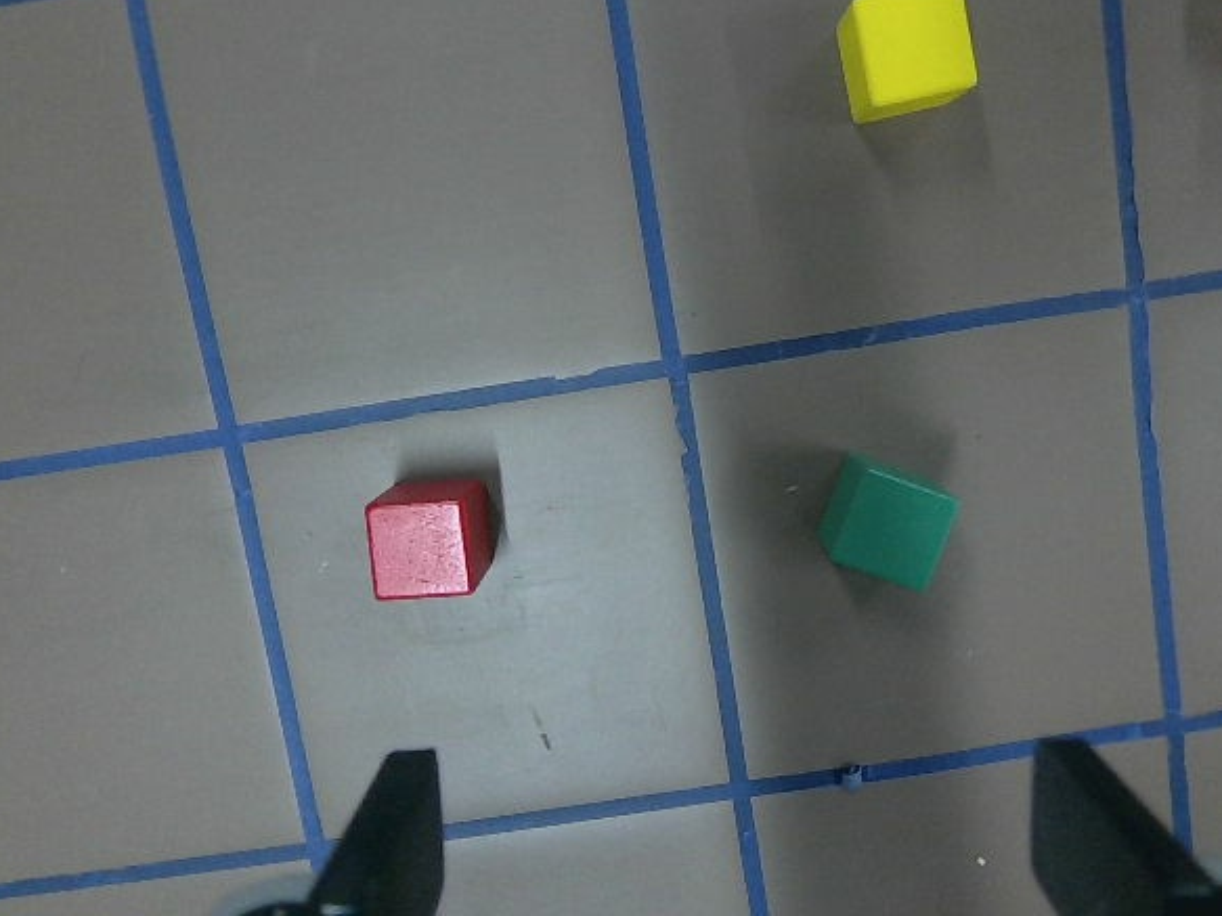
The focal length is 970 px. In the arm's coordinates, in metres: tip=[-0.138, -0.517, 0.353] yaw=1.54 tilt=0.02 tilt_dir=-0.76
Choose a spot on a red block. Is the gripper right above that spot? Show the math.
Red block: pixel (430, 537)
Spot straight below the gripper: (688, 441)
Offset right in the image ≈ -0.125 m
Offset up in the image ≈ -0.038 m
Image right, in the arm's axes = (cos(yaw), sin(yaw)) = (cos(1.54), sin(1.54)) = (0.031, 1.000)
Image up, in the arm's axes = (-sin(yaw), cos(yaw)) = (-1.000, 0.031)
Move = offset right · image right + offset up · image up = -0.125 · (0.031, 1.000) + (-0.038) · (-1.000, 0.031) = (0.034, -0.126) m
Target = tip + move = (-0.138, -0.517) + (0.034, -0.126) = (-0.104, -0.643) m
Length of the move = √(0.034² + (-0.126)²) = 0.131 m
Lined up (within 0.02 m)? 0.131 ≥ 0.02, so no
